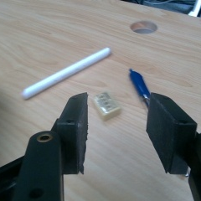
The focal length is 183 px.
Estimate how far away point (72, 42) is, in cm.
32.0
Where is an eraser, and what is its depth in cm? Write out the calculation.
Location: (107, 106)
Edge pixels: (97, 110), (114, 99)
Span in the image = sqrt((114 - 97)^2 + (110 - 99)^2) = 20 px
Physical span ≈ 2.4 cm
Distance from the camera = focal length * physical span / span in the image = 183 * 2.4 / 20 = 22.0 cm
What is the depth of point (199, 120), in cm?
20.2
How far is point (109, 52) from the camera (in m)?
0.28
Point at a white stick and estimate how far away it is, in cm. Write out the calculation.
Location: (67, 73)
Edge pixels: (22, 96), (111, 49)
Span in the image = sqrt((111 - 22)^2 + (96 - 49)^2) = 101 px
Physical span ≈ 14.6 cm
Distance from the camera = focal length * physical span / span in the image = 183 * 14.6 / 101 = 26.5 cm
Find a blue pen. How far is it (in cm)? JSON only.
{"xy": [140, 84], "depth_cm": 22.9}
